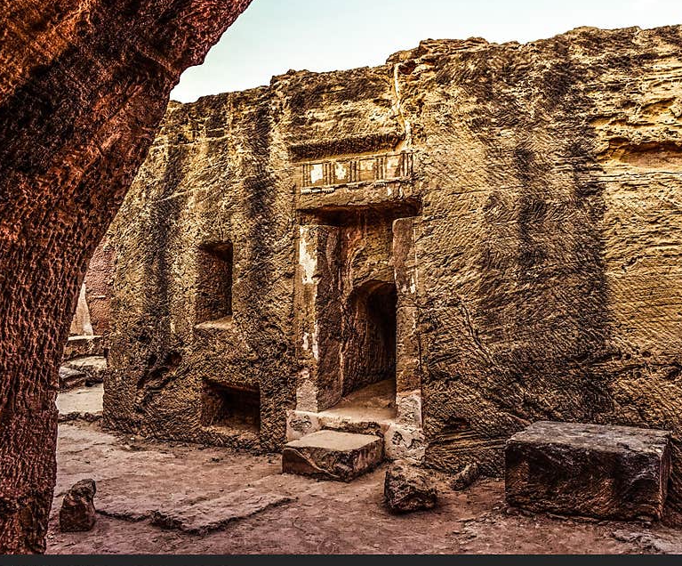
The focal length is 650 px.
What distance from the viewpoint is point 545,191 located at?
486cm

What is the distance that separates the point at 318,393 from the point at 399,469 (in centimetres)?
132

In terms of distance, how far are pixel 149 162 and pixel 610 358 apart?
4.92 metres

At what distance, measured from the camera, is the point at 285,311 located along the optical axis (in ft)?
19.4

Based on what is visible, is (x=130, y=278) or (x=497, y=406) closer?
(x=497, y=406)

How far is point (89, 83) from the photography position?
6.25 feet

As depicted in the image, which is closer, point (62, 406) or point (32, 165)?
point (32, 165)

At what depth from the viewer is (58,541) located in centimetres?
385

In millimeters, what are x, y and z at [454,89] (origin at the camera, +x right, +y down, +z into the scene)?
(917, -1558, 5245)

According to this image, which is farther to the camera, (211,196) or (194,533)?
(211,196)

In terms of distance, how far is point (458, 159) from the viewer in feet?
17.0

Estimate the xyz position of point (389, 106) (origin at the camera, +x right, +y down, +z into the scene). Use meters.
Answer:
(0.42, -1.52, 5.59)

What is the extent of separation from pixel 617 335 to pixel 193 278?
3938 millimetres

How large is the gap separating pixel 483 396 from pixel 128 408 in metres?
3.77

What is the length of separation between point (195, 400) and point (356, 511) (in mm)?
2588

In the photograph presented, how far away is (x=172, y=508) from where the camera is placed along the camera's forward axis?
4399mm

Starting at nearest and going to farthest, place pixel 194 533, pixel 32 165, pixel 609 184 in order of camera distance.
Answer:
pixel 32 165, pixel 194 533, pixel 609 184

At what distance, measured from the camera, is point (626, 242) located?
182 inches

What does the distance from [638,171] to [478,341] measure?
5.50 feet

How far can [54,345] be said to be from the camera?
2.09 metres

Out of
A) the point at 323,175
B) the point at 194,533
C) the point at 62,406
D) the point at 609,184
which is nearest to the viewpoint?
the point at 194,533

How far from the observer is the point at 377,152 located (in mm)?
5666

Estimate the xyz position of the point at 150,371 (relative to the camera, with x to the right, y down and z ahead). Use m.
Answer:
(-1.95, 0.91, 6.60)
